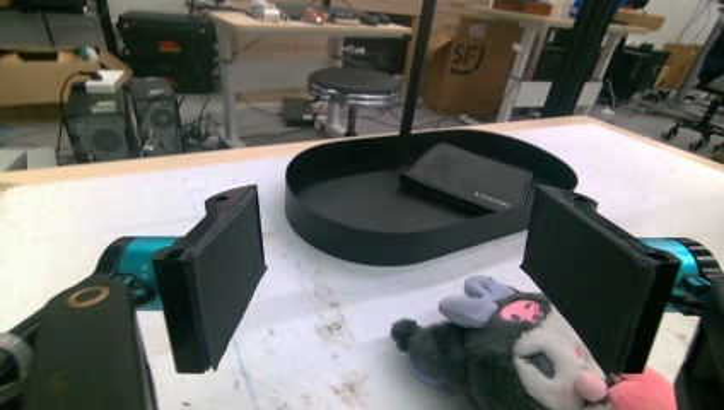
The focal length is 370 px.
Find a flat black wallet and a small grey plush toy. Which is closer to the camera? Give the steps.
Flat black wallet: pixel (468, 176), depth ≈ 36.6 cm
Small grey plush toy: pixel (502, 354), depth ≈ 16.0 cm
Compare the depths: 16.0 < 36.6
Closer: small grey plush toy
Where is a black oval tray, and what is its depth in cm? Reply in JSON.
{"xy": [359, 231], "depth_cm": 25.0}
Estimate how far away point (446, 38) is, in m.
2.407
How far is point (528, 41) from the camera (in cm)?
212.3
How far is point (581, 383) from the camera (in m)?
0.146
